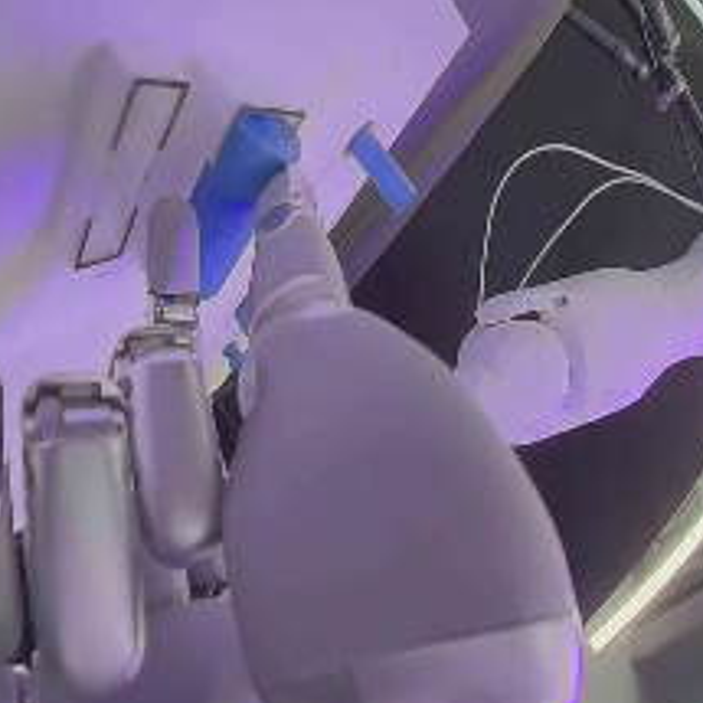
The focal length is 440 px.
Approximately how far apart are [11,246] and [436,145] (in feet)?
1.502

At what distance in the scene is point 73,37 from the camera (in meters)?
0.074

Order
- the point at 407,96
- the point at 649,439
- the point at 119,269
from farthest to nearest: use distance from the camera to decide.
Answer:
the point at 649,439
the point at 407,96
the point at 119,269

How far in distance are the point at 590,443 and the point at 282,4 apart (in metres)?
1.028

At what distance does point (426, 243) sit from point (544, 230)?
0.209 m

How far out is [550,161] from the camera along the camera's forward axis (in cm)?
67.9

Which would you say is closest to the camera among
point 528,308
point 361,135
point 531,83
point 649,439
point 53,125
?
point 53,125

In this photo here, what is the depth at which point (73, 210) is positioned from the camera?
0.106 meters

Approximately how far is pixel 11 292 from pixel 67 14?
0.076m

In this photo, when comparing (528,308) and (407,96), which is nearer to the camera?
(407,96)

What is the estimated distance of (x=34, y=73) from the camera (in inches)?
2.80

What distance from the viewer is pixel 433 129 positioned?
0.408 m

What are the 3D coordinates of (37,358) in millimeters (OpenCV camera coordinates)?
(-123, 3, 145)

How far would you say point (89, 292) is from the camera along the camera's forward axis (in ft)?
0.482

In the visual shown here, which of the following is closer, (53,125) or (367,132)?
(53,125)

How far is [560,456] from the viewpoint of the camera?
3.163ft

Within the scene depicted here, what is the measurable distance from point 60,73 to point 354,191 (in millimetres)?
279

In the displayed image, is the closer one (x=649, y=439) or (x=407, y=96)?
(x=407, y=96)

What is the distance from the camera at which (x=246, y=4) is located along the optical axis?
0.368ft

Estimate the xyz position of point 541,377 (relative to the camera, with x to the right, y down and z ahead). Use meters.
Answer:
(0.167, 0.019, 0.376)

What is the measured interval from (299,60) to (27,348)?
137mm

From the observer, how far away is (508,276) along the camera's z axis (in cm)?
76.6

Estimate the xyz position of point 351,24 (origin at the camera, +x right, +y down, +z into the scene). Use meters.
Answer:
(0.004, -0.108, 0.165)
